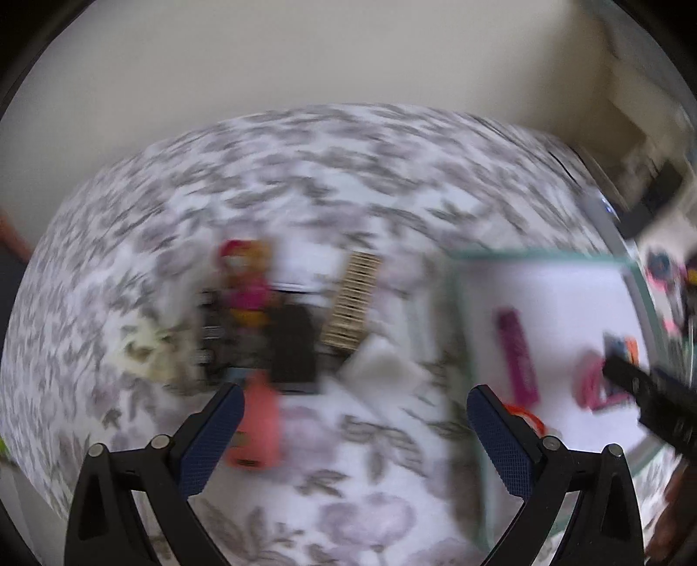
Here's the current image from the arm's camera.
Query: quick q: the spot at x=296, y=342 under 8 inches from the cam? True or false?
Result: True
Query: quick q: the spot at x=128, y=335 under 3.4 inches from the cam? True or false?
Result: False
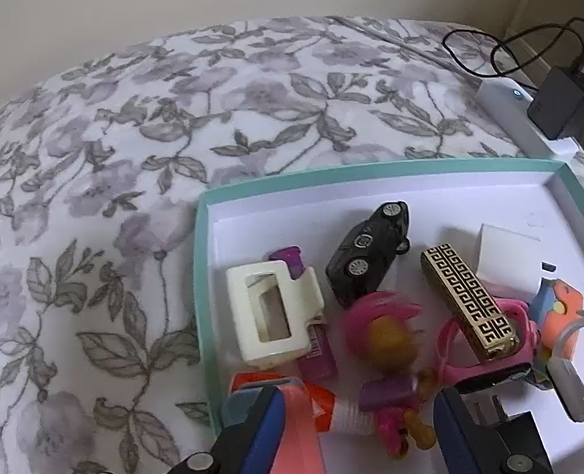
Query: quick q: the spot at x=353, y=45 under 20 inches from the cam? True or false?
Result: True
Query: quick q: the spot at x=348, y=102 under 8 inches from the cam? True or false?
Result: False
